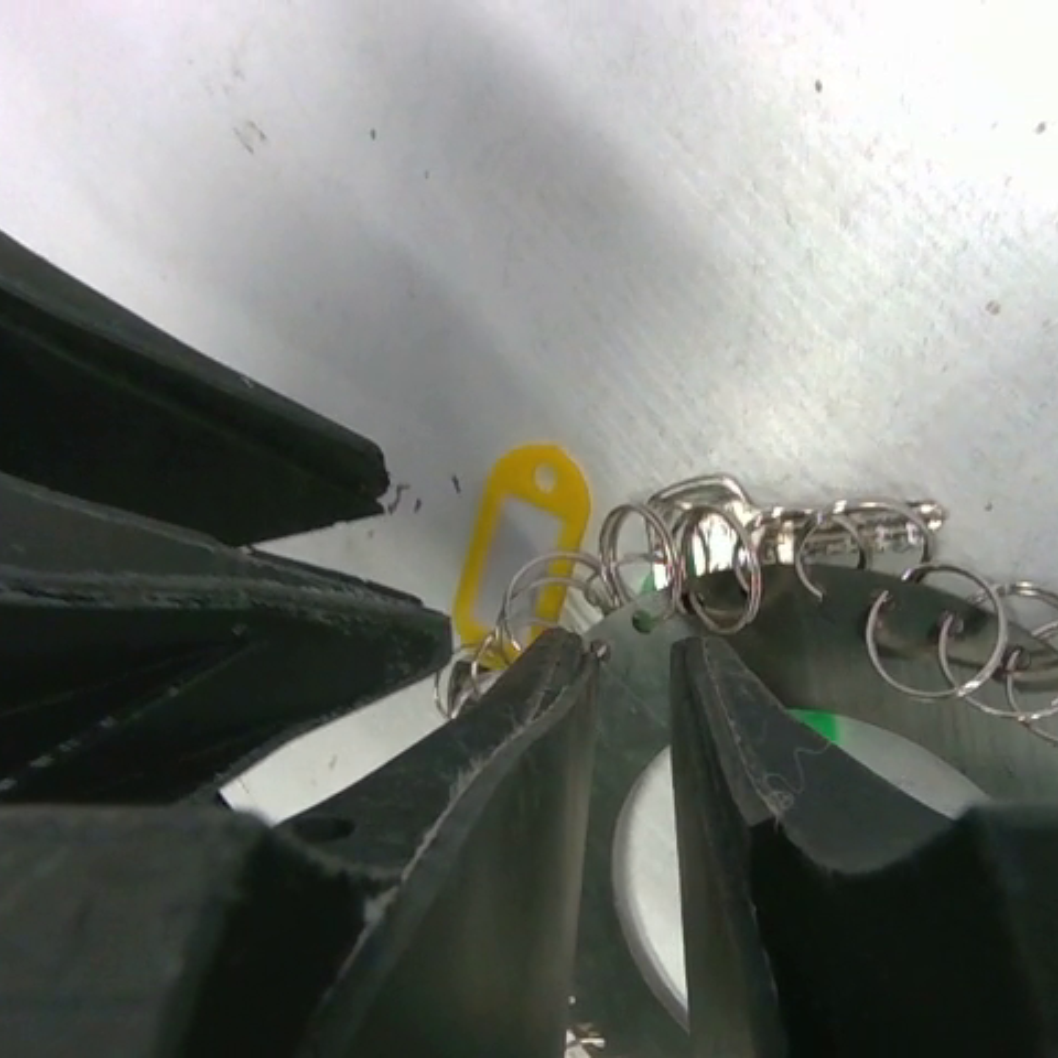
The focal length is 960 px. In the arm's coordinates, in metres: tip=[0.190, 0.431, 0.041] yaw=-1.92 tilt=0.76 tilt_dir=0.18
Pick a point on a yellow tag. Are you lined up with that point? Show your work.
Yellow tag: pixel (534, 474)
Spot straight below the gripper: (707, 588)
Error right in the picture ≈ -0.038 m
Error up in the picture ≈ 0.018 m
Picture right, in the arm's axes = (cos(yaw), sin(yaw)) = (cos(-1.92), sin(-1.92)) = (-0.342, -0.940)
Picture up, in the arm's axes = (-sin(yaw), cos(yaw)) = (0.940, -0.342)
Move = error right * picture right + error up * picture up = -0.038 * (-0.342, -0.940) + 0.018 * (0.940, -0.342) = (0.030, 0.030) m
New position = tip + move = (0.190, 0.431) + (0.030, 0.030) = (0.220, 0.461) m
Distance to move = sqrt(0.030^2 + 0.030^2) = 0.042 m
Lined up (within 0.02 m)? 0.042 >= 0.02, so no
